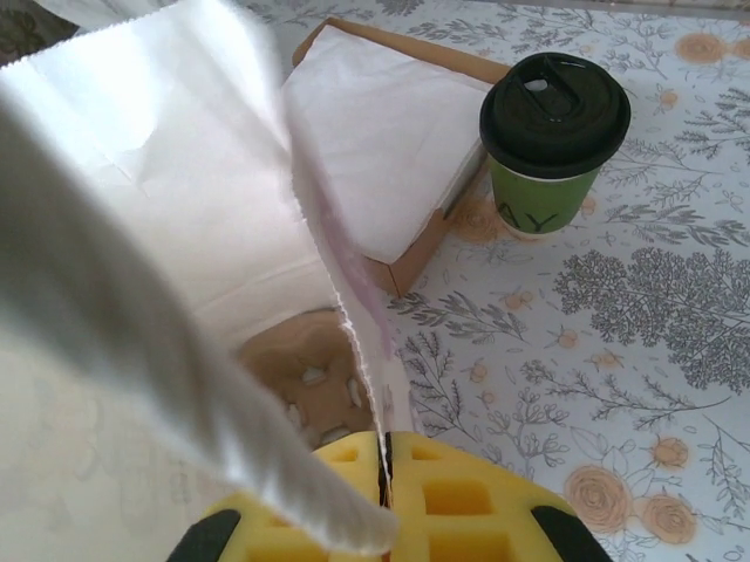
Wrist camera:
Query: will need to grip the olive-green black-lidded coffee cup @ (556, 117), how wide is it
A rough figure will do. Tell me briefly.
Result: 0.08 m or so.
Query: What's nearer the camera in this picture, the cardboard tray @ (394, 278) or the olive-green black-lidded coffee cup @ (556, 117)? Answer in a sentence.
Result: The olive-green black-lidded coffee cup is the nearer one.
